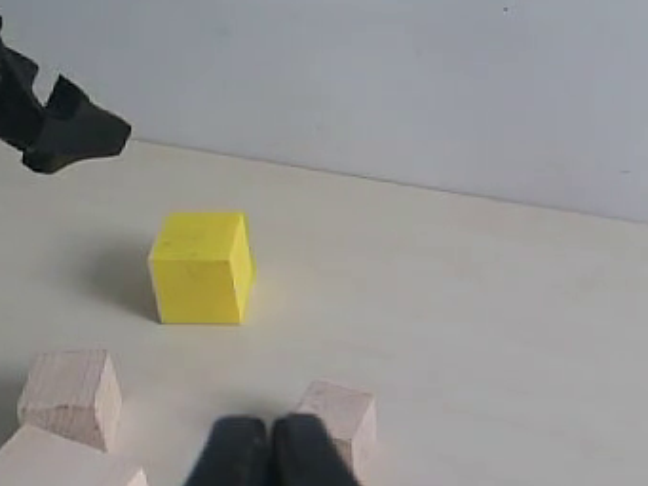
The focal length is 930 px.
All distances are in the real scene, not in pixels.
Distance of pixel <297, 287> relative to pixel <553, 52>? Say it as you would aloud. Twenty-five centimetres.
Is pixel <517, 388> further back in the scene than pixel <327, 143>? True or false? False.
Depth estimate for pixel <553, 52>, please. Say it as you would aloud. Sixty-seven centimetres.
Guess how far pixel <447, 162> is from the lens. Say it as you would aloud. Seventy-six centimetres.
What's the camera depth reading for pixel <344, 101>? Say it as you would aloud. Seventy-six centimetres.
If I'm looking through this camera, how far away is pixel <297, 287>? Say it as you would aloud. Seventy centimetres.
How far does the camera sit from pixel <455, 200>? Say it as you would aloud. Seventy-seven centimetres.
